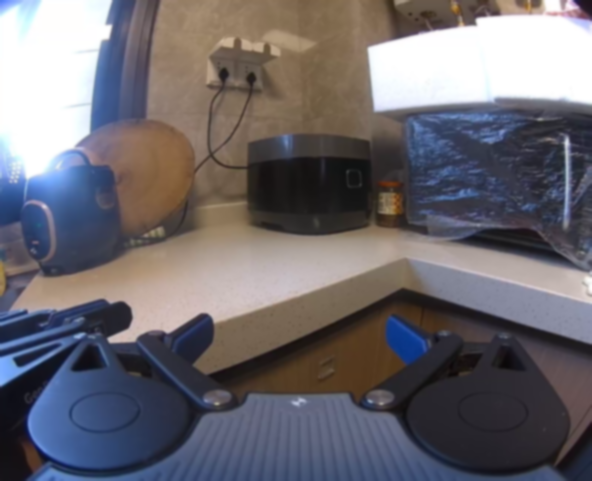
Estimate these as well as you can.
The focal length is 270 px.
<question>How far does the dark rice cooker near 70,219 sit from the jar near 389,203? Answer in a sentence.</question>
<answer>My estimate is 68.0 cm.</answer>
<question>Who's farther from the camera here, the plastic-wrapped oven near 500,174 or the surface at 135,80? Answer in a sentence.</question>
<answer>I think the surface at 135,80.</answer>
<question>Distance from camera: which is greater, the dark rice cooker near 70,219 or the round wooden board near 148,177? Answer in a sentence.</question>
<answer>That's the round wooden board.</answer>
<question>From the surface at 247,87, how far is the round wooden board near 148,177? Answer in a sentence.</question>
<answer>The distance is about 45.3 cm.</answer>
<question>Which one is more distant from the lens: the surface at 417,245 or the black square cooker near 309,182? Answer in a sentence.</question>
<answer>That's the black square cooker near 309,182.</answer>
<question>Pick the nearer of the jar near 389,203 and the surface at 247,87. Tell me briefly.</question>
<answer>Should be the jar near 389,203.</answer>
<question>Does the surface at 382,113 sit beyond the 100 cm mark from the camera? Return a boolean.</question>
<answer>false</answer>
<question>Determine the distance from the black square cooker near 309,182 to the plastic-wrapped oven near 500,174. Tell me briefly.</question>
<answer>roughly 38.2 cm</answer>
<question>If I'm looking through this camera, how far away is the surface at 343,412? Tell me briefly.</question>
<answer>5.4 cm from the camera.</answer>
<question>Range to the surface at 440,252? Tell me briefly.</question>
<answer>Somewhere near 43.1 cm.</answer>
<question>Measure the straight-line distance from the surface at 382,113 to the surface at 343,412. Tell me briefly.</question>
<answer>Approximately 60.5 cm.</answer>
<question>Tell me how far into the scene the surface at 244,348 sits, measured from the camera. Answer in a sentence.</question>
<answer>It's 26.0 cm away.</answer>
